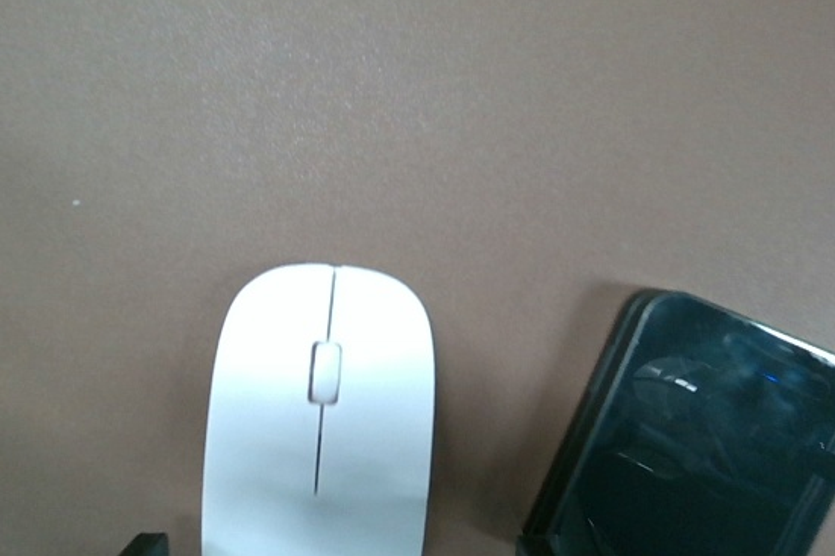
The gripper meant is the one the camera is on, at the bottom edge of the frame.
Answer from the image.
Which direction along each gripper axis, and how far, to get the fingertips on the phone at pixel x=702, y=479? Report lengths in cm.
right: 10.1; up: 1.9; forward: 0.3
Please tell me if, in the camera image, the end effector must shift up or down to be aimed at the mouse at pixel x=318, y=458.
up
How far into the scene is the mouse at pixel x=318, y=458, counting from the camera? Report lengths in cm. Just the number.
16.1
